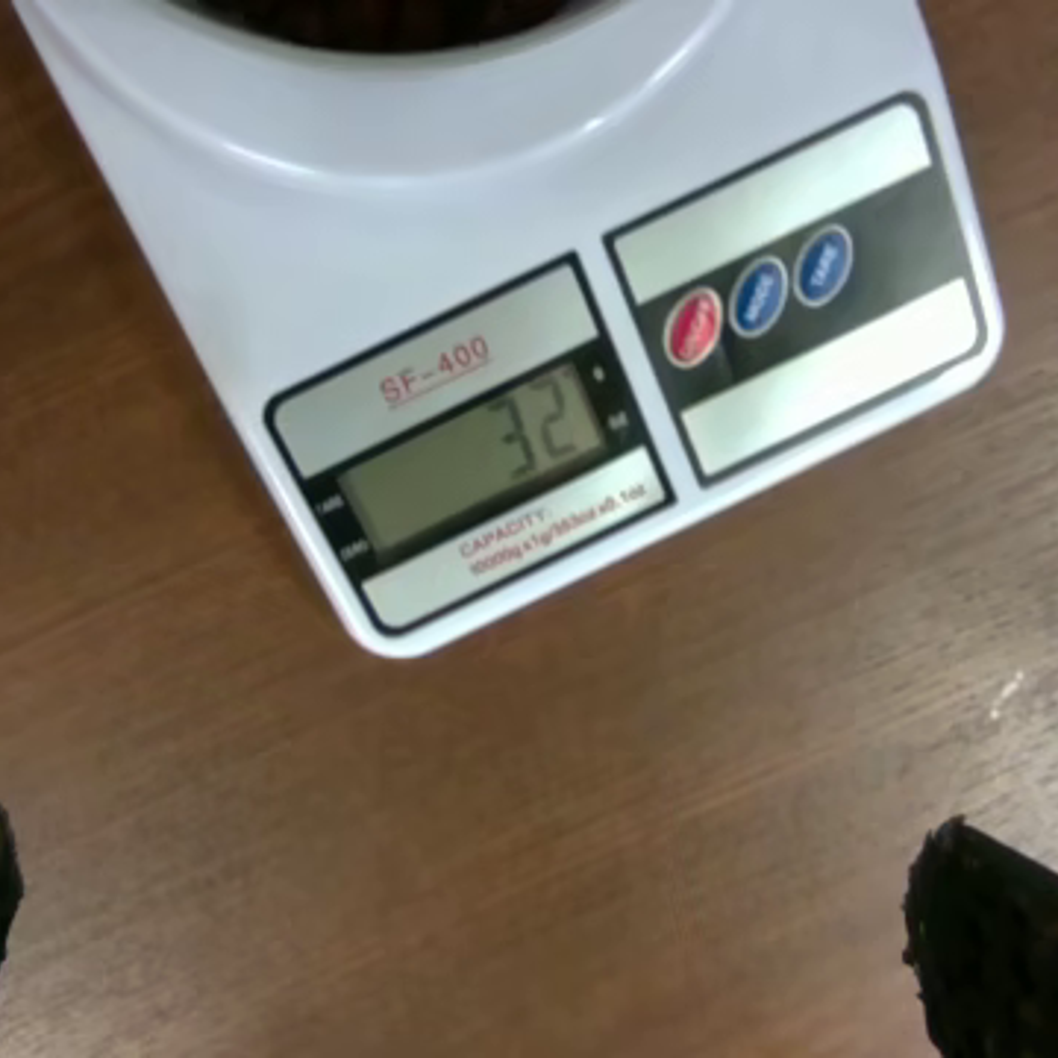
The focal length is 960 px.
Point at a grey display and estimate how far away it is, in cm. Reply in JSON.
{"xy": [509, 442], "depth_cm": 19.0}
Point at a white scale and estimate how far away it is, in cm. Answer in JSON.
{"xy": [574, 260], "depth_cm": 18.2}
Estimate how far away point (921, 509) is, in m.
0.220
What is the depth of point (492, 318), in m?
0.183
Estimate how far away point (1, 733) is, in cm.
21.0
